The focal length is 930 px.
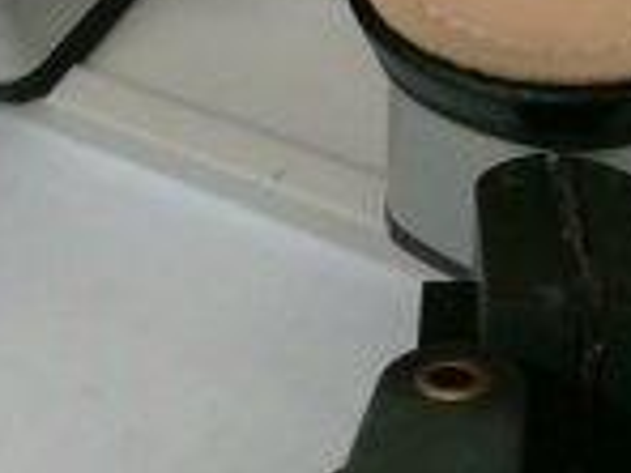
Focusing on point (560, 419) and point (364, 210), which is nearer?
point (560, 419)

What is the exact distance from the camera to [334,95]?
0.169 metres

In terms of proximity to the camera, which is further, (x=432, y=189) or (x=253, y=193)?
(x=253, y=193)

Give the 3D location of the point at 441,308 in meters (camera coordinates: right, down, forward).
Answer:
(0.012, 0.007, 0.085)

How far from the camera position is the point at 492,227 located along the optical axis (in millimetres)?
81

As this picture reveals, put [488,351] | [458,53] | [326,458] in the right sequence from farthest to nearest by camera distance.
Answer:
1. [326,458]
2. [458,53]
3. [488,351]

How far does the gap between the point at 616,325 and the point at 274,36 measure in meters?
0.124

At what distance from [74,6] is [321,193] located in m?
0.063

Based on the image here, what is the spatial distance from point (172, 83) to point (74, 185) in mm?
27

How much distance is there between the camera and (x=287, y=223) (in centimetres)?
16.7

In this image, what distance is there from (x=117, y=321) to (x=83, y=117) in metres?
0.039

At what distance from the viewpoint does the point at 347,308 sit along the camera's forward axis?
0.516 feet

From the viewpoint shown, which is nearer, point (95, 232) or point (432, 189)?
point (432, 189)

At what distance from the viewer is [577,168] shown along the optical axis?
0.088 metres

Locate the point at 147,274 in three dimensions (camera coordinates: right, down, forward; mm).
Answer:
(-28, 6, 170)

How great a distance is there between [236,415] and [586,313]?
0.091m

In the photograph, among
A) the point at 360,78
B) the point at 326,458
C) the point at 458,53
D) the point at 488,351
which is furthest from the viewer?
the point at 360,78

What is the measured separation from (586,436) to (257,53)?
4.77 inches

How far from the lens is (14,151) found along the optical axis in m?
0.191

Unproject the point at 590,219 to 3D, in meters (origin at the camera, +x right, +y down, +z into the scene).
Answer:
(0.025, -0.001, 0.080)

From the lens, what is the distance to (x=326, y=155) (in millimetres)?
163

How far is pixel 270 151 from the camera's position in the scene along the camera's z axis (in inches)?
6.41

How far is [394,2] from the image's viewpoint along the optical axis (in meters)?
0.103
